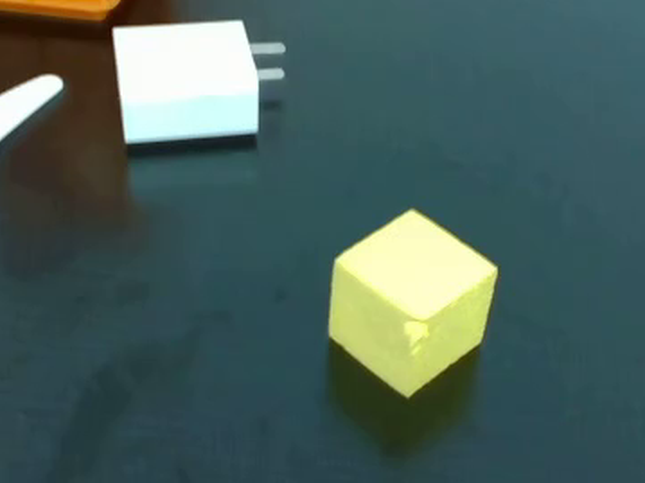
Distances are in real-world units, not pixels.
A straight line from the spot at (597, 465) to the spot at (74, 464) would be 15.0 centimetres long.
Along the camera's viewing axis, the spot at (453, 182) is 41.2 centimetres out.
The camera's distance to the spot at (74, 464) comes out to 31.0 centimetres.
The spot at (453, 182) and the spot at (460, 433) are 11.8 centimetres apart.
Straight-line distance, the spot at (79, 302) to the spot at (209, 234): 5.2 centimetres.
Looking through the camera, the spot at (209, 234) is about 38.3 centimetres away.
